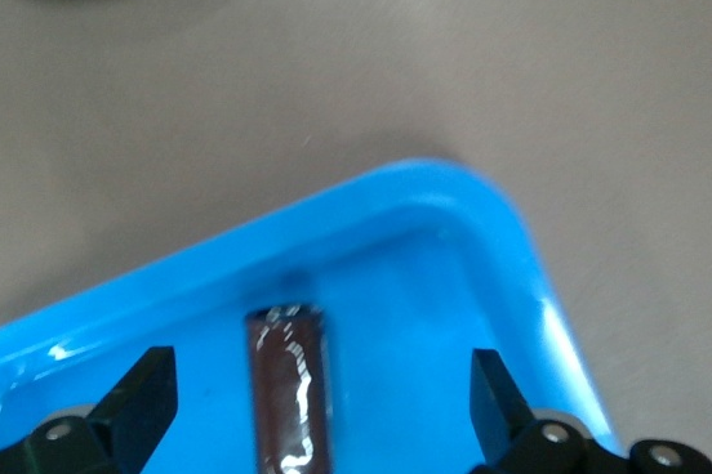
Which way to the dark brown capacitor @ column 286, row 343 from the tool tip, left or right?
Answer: Left
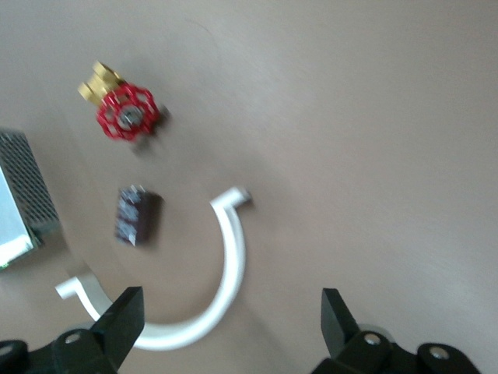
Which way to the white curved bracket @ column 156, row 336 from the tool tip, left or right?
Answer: Left
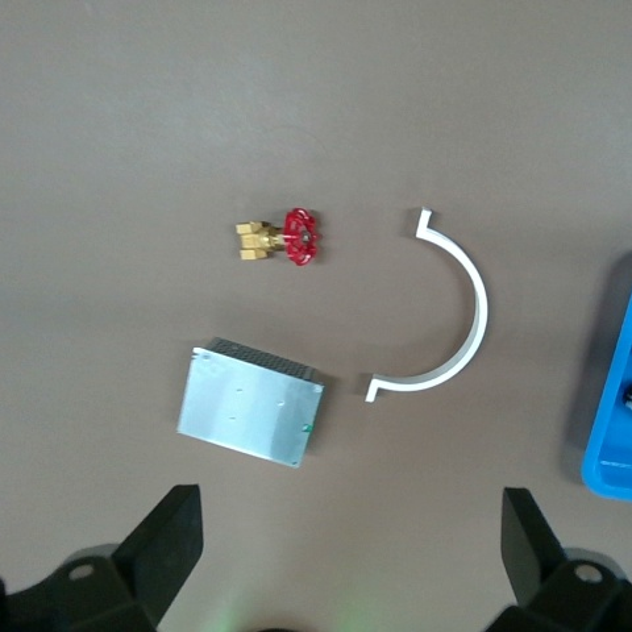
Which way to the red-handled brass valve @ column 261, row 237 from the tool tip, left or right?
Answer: Left
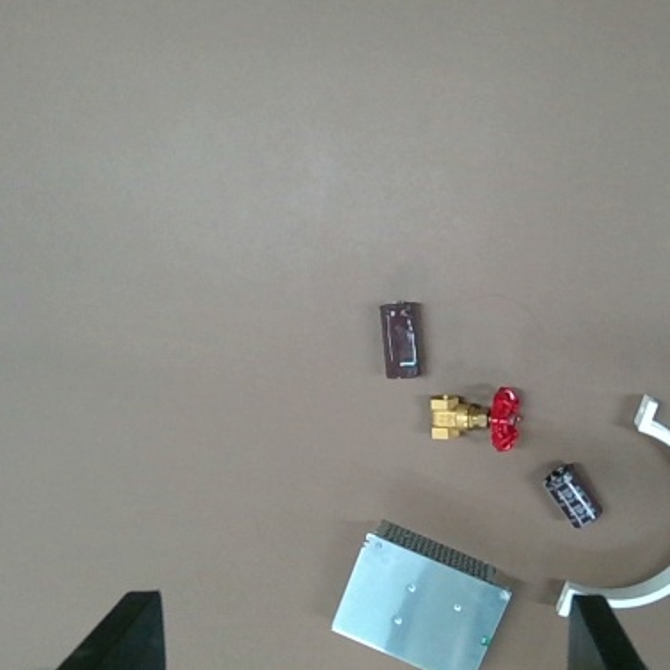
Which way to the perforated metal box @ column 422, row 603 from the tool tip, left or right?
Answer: Right
